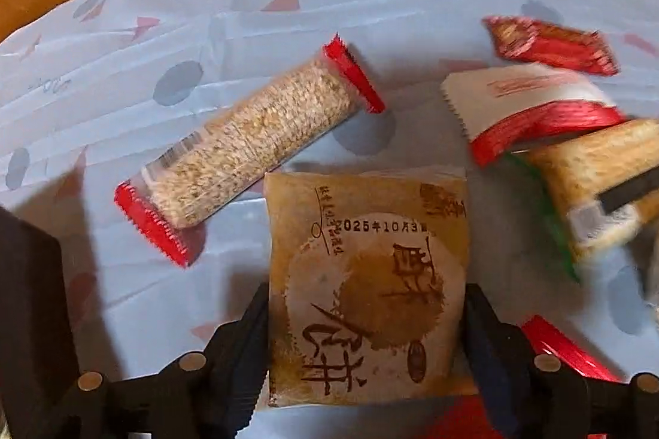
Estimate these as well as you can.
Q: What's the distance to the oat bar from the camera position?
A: approx. 132 mm
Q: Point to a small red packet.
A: 550,47
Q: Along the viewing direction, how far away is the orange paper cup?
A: I can't see the orange paper cup here.
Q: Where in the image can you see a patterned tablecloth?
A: 149,301
